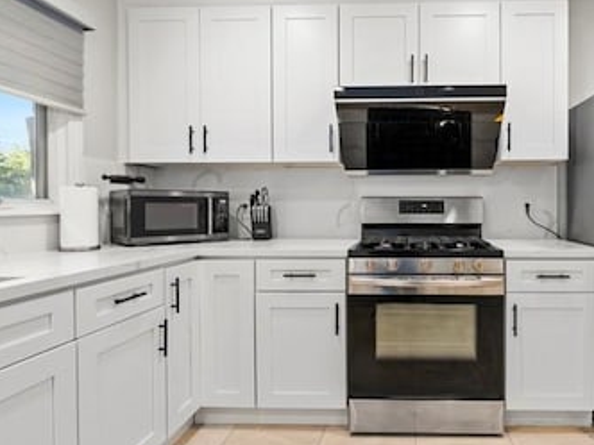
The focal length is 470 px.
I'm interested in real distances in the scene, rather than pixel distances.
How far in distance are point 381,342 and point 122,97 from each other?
2.03 m

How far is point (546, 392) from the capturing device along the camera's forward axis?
7.00 ft

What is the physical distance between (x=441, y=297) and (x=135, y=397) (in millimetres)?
1348

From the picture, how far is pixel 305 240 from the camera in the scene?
2982 mm

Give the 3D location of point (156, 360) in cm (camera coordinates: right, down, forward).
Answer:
(-55, 57, 213)

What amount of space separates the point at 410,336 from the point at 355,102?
4.05ft

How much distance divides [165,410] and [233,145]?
1.43 metres

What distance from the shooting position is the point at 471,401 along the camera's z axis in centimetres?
218

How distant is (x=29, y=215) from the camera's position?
2356mm

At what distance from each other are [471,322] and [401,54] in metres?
1.52

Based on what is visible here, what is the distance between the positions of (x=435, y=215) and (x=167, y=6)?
1.98 metres

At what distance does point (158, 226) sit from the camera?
8.64 feet

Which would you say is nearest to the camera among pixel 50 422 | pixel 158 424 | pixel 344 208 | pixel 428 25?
pixel 50 422

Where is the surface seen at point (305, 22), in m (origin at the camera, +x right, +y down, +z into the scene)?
(0.07, -1.14, 2.71)

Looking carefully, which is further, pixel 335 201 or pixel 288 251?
pixel 335 201

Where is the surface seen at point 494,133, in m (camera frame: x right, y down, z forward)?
(1.13, -0.51, 2.48)

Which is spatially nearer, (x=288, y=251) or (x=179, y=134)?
(x=288, y=251)

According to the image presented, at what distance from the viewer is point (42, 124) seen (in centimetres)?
263

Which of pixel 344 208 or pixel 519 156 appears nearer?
pixel 519 156

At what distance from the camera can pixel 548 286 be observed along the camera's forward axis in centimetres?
212

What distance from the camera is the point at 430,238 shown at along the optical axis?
8.80 ft

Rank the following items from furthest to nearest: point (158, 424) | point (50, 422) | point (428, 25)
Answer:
point (428, 25)
point (158, 424)
point (50, 422)

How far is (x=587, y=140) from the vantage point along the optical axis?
7.58ft
